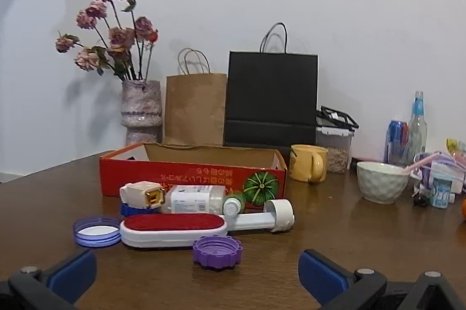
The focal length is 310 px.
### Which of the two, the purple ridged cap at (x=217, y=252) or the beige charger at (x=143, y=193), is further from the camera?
The beige charger.

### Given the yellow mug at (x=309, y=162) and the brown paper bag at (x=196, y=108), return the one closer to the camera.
The yellow mug.

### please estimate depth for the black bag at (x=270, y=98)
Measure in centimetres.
80 centimetres.

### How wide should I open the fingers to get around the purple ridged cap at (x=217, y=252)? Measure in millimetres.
52 millimetres.

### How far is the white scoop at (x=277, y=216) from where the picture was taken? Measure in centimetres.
40 centimetres.

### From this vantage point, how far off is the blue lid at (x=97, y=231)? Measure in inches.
15 inches.

